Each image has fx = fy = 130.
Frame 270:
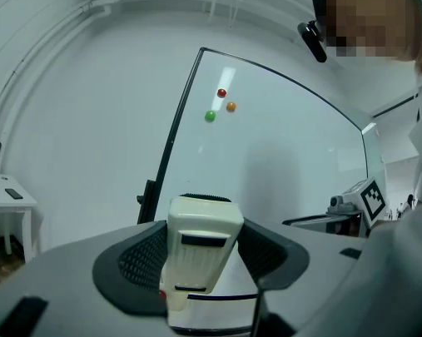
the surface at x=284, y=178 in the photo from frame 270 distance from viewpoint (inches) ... 14.9
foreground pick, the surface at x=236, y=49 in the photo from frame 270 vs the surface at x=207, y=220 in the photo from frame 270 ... surface at x=207, y=220 in the photo from frame 270
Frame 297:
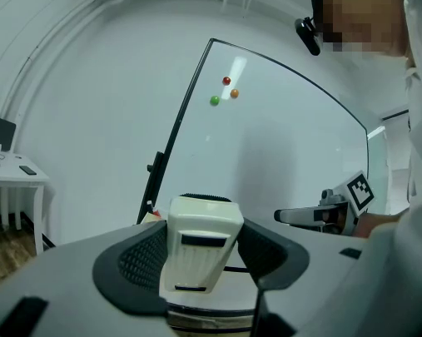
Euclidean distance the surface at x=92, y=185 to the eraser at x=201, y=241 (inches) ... 18.6
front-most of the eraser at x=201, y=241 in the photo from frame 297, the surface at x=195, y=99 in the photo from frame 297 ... eraser at x=201, y=241 in the photo from frame 297
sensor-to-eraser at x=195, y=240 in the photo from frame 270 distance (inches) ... 3.2
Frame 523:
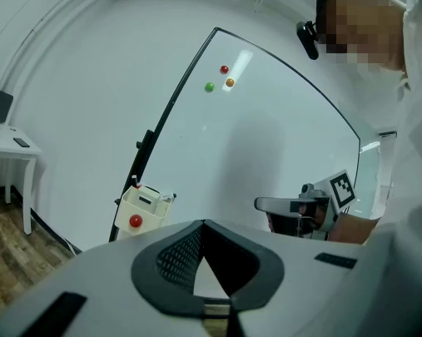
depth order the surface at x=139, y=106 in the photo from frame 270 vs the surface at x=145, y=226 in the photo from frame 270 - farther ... surface at x=139, y=106 in the photo from frame 270
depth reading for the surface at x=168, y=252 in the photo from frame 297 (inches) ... 4.0
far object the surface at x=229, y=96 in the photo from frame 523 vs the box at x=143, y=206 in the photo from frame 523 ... surface at x=229, y=96 in the photo from frame 523
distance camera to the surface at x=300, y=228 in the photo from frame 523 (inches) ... 8.8
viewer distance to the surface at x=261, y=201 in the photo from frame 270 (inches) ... 13.9
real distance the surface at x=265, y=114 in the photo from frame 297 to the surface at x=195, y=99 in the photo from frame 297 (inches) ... 10.1
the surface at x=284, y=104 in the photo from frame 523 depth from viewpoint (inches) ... 17.6
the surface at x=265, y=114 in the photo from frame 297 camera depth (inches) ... 16.5
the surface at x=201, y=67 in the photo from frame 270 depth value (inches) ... 15.2
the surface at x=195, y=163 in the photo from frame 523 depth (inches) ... 15.5
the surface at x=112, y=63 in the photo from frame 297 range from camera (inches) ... 13.9
